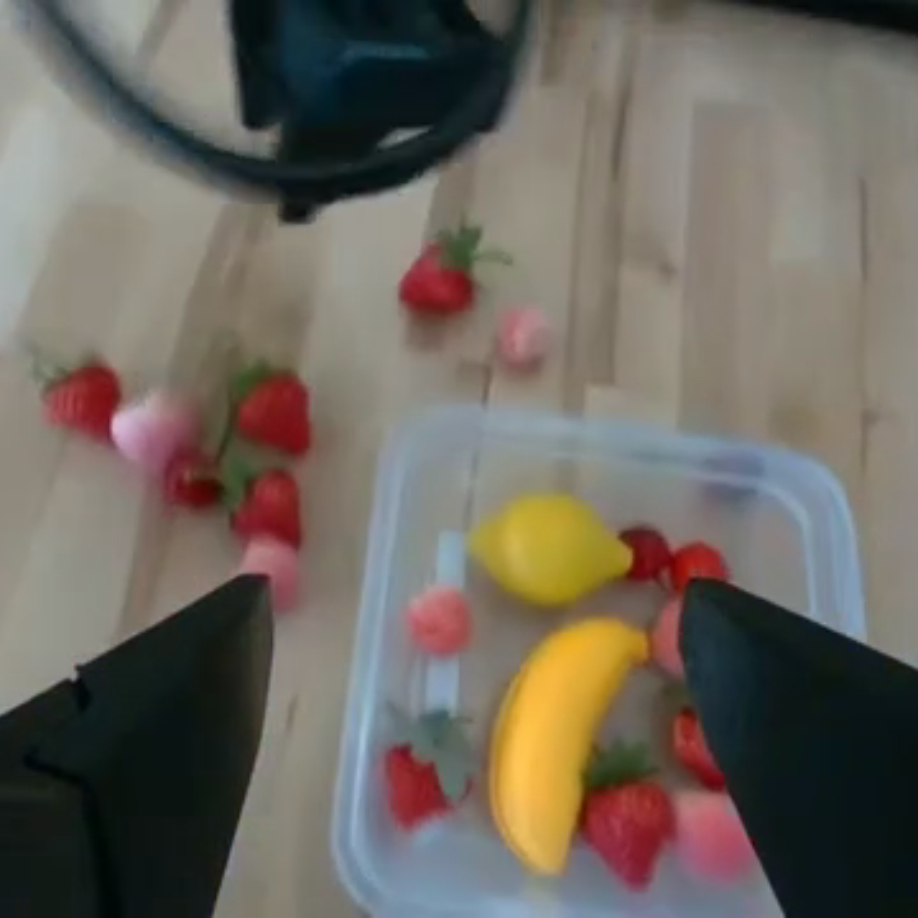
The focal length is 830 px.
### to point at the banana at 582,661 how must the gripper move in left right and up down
Right 5.4 centimetres; down 11.5 centimetres

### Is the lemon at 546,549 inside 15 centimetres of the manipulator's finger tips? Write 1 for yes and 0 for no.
0

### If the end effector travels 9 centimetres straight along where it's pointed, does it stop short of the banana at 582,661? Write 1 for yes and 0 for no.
1

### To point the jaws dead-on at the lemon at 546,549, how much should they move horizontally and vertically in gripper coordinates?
Right 4.3 centimetres; down 8.0 centimetres

